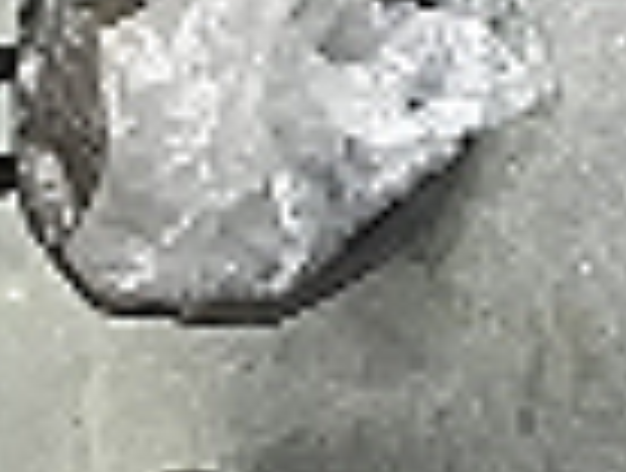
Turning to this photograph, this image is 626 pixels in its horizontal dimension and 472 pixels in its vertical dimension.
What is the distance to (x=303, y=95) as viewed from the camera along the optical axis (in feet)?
1.36

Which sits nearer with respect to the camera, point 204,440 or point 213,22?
point 213,22

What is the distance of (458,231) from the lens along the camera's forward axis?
1.732 feet

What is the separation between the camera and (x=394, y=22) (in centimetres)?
43.0

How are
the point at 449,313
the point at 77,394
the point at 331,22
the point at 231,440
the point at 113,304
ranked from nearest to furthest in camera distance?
1. the point at 331,22
2. the point at 113,304
3. the point at 449,313
4. the point at 231,440
5. the point at 77,394

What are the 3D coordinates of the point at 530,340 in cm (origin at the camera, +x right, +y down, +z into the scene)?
(13.4, 6.4, 49.3)

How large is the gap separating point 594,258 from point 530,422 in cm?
11.6

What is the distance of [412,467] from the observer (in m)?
0.59

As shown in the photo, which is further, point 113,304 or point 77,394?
point 77,394

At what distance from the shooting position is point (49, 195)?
0.47 metres

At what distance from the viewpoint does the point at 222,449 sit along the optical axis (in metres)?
0.78

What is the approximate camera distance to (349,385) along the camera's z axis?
0.63 meters

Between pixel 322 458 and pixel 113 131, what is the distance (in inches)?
13.35

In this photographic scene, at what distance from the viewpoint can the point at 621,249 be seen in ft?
1.43

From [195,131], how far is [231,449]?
1.399 feet

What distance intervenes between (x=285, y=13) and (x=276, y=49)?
0.060ft

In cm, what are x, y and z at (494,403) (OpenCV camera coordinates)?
(11.7, 10.8, 52.0)
